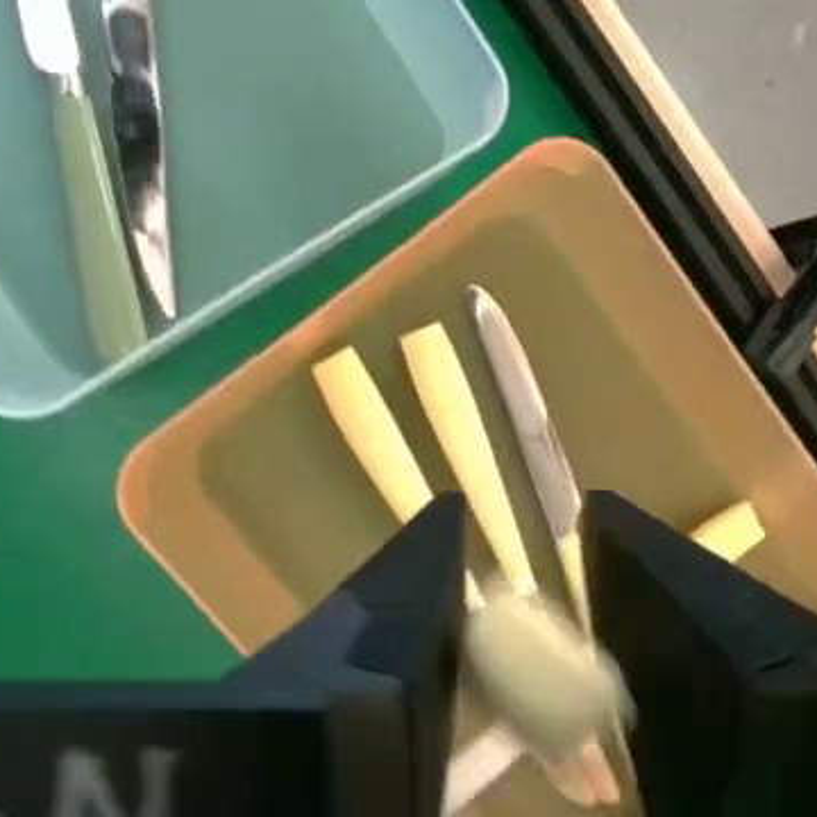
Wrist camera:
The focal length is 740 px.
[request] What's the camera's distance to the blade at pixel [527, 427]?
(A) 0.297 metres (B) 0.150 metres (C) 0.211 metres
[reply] A
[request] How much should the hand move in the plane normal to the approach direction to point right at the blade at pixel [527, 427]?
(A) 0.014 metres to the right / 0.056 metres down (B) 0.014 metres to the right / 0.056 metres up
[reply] A
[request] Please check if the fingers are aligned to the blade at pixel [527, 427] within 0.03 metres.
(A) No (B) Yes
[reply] A
